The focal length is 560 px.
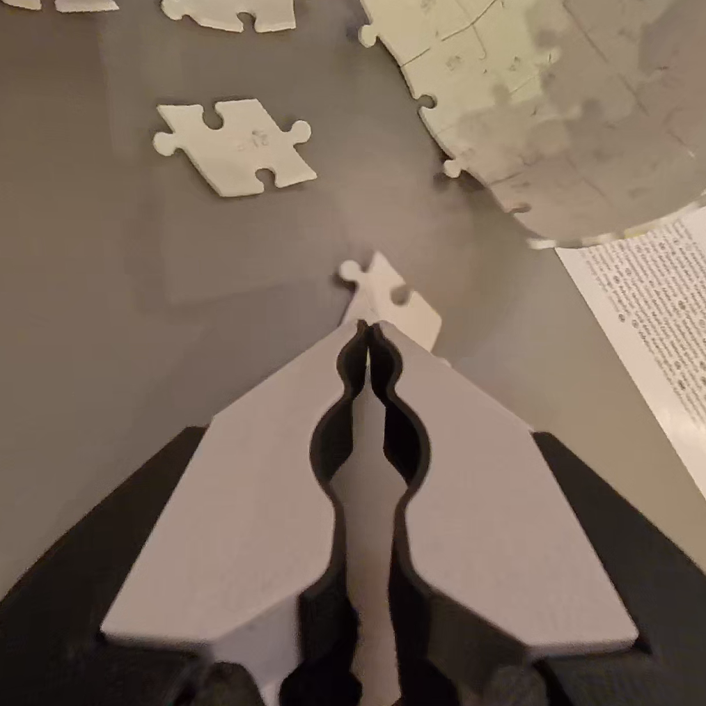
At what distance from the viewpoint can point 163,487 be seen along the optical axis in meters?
0.08

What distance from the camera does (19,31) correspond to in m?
0.15

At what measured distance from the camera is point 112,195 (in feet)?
0.48

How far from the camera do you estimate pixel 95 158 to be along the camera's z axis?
147 millimetres

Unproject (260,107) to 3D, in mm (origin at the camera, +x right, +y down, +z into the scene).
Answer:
(-25, -68, 162)

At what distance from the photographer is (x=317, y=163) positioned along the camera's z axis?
0.17 m

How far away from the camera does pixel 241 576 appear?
0.07 meters

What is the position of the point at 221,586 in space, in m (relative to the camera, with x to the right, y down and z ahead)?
(-0.016, 0.029, 0.068)

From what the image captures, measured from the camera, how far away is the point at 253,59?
0.17 metres

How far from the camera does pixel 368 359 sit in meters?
0.14

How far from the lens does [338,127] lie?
0.557 feet
